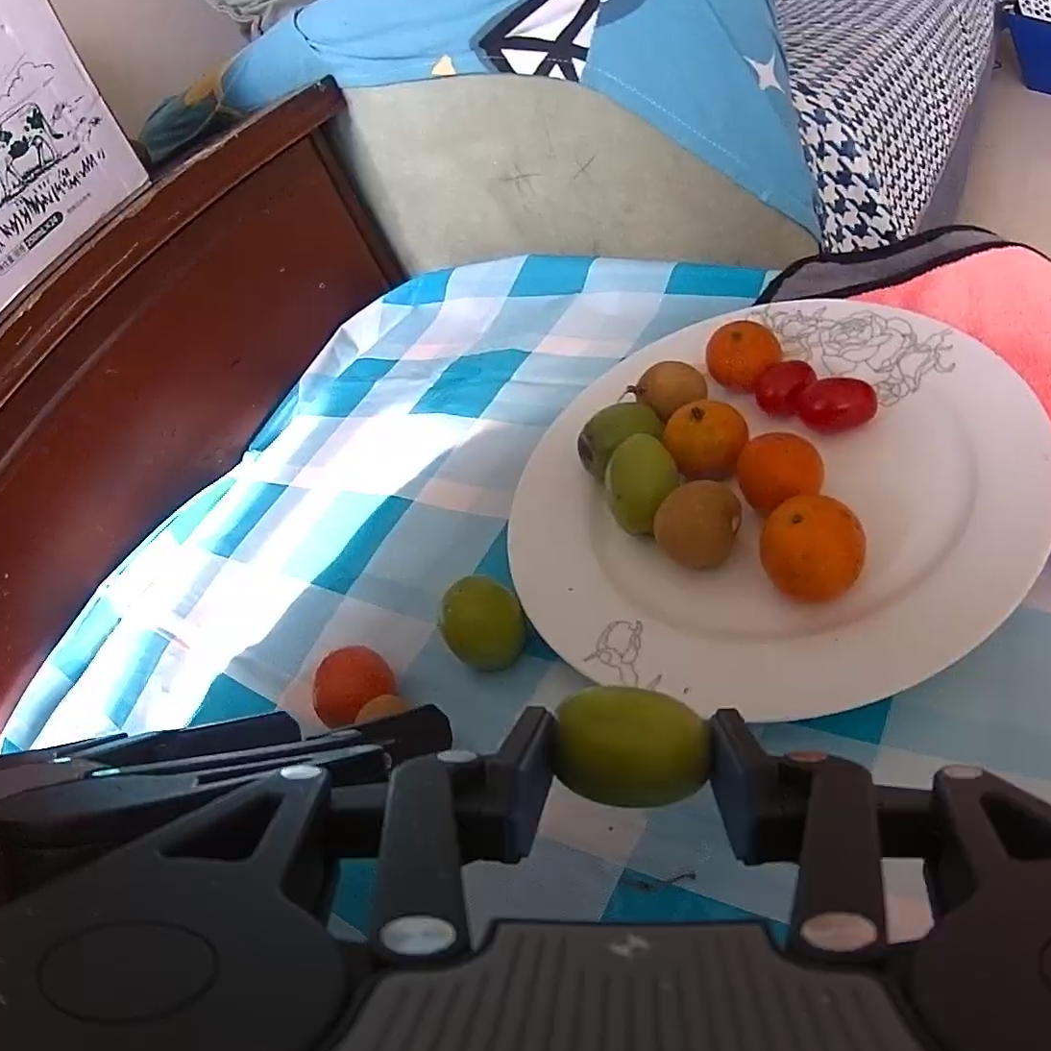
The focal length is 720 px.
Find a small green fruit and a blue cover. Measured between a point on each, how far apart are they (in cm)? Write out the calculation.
Small green fruit: at (623, 420), depth ≈ 27.0 cm
Blue cover: at (649, 8), depth ≈ 27.6 cm
Offset across the image ≈ 21.7 cm
Depth offset = 27.6 − 27.0 = 0.6 cm
Straight-line distance = √(offset across the image² + depth offset²) = √(21.7² + 0.6²) = 21.7 cm
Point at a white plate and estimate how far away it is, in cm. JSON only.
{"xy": [954, 480], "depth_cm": 22.8}
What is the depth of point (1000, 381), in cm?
23.8
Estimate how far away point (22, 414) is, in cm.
27.9
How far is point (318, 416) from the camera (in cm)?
42.2
